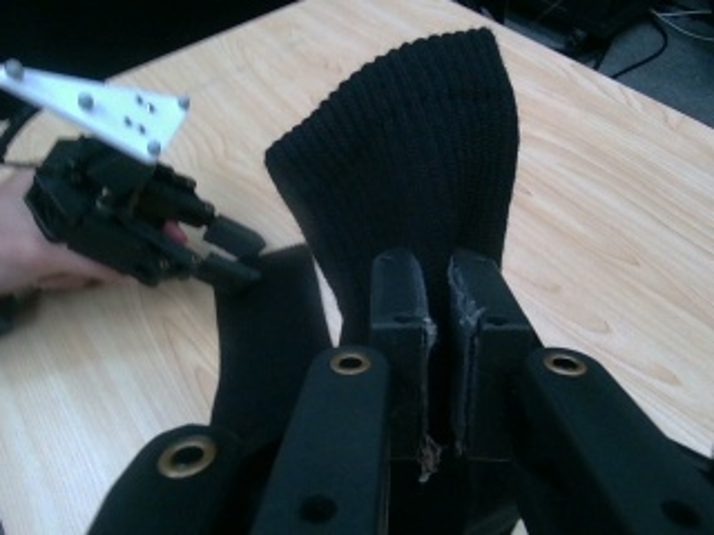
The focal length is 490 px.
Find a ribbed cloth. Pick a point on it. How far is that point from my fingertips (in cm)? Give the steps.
Where the fingertips would meet: pixel (418, 304), depth ≈ 11.2 cm
Ribbed cloth: pixel (393, 168), depth ≈ 11.0 cm
Forward = object depth - fingertip depth = 11.0 - 11.2 = -0.2 cm
Right of the fingertips ≈ -0.6 cm
Down from the fingertips ≈ -3.1 cm
Distance = sqrt(forward^2 + right^2 + down^2) = sqrt((-0.2)^2 + (-0.6)^2 + (-3.1)^2) = 3.2 cm
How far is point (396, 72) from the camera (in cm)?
11.0
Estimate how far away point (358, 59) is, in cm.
52.8
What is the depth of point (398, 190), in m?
0.11
